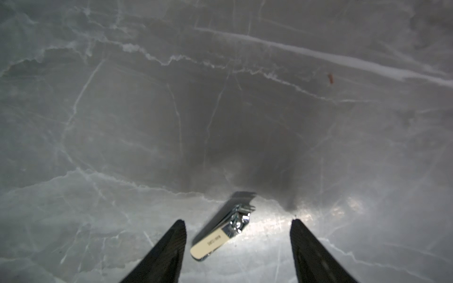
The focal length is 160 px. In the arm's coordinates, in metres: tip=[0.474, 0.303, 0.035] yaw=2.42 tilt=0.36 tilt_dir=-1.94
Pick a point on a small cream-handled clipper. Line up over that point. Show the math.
Small cream-handled clipper: at (221, 235)
Spot straight below the gripper: (234, 212)
Gap right in the image ≈ -0.009 m
Gap up in the image ≈ -0.017 m
Image right, in the arm's axes = (cos(yaw), sin(yaw)) = (cos(2.42), sin(2.42)) = (-0.751, 0.661)
Image up, in the arm's axes = (-sin(yaw), cos(yaw)) = (-0.661, -0.751)
Move = gap right × image right + gap up × image up = -0.009 × (-0.751, 0.661) + (-0.017) × (-0.661, -0.751) = (0.018, 0.007) m
New position = tip + move = (0.474, 0.303) + (0.018, 0.007) = (0.492, 0.310) m
Distance to move = √(0.018² + 0.007²) = 0.019 m
Lined up before moving (within 0.02 m)? 0.019 < 0.02, so yes
